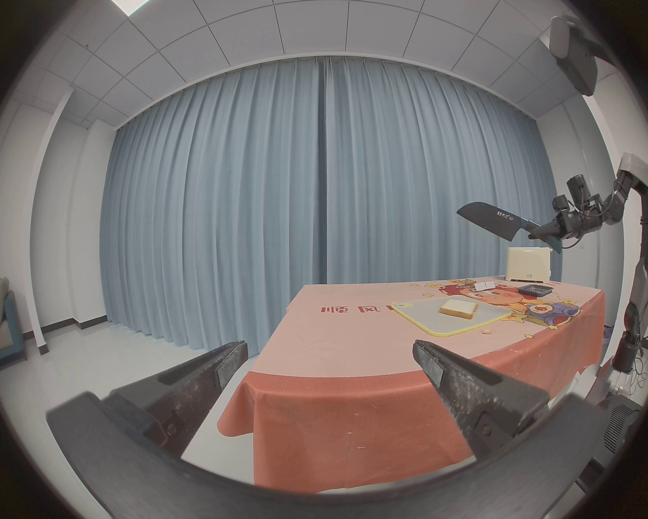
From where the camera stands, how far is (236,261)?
1.24 metres

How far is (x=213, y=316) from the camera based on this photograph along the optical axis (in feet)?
4.17

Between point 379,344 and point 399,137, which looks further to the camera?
point 399,137

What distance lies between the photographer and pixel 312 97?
116.8 cm

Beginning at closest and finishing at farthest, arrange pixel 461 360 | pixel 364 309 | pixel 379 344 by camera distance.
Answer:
pixel 461 360 → pixel 379 344 → pixel 364 309

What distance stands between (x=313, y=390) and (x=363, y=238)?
3.794 ft

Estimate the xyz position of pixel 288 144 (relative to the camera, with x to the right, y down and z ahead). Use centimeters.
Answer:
(-27.3, -86.2, 118.2)

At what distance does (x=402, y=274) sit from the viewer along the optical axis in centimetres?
123.6

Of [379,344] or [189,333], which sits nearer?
[379,344]

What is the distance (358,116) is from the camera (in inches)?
46.66

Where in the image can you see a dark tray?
[535, 291]

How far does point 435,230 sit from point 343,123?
112.1 centimetres

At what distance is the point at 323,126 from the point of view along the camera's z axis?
1.19 m

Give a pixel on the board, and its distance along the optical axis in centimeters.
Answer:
(432, 320), 31.2 centimeters

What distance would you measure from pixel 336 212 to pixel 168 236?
148.9cm

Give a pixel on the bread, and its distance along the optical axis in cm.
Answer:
(458, 308), 32.4 cm

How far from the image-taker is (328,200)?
1.18 metres

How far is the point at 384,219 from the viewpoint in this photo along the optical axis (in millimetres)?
1200

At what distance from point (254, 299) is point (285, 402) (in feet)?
4.09

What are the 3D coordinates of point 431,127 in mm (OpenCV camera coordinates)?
(941, -1160, 1179)
